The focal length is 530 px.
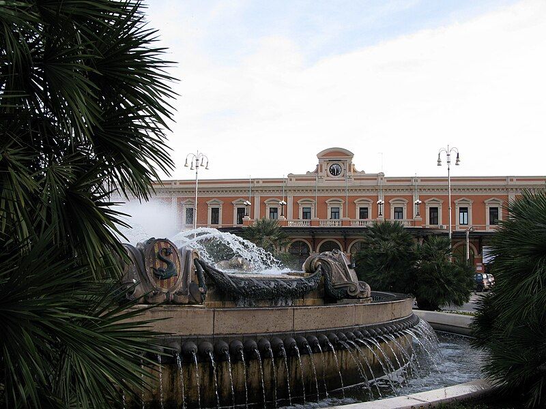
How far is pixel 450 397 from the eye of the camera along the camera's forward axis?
258 inches

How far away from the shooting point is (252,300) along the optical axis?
8.80 metres

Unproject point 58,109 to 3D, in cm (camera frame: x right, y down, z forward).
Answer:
(-140, -62, 345)

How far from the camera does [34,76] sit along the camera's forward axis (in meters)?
3.50

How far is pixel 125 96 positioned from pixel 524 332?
5.21m

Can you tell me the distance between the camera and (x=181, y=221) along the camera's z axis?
52.2 meters

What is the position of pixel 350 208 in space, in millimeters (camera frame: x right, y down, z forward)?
(7369, 422, 50406)

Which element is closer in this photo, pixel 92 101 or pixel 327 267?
pixel 92 101

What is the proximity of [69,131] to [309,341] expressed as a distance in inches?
212

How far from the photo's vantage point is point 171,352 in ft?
22.4

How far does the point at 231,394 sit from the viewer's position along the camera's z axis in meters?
7.12

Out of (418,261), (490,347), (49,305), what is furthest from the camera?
(418,261)

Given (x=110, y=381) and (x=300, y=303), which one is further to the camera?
(x=300, y=303)

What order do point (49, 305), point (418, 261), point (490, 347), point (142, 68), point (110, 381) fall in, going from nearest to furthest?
point (49, 305), point (110, 381), point (142, 68), point (490, 347), point (418, 261)

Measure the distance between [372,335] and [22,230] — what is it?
6.99m

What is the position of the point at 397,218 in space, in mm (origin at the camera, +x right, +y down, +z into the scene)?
(11716, 1316, 49844)

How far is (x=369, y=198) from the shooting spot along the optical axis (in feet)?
165

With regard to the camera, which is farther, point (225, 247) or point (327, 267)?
point (225, 247)

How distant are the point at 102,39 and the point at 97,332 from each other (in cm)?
206

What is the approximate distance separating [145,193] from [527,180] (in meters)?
49.3

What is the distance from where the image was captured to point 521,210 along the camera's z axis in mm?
6691

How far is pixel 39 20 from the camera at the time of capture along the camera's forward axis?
10.3ft

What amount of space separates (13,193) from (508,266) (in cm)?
575
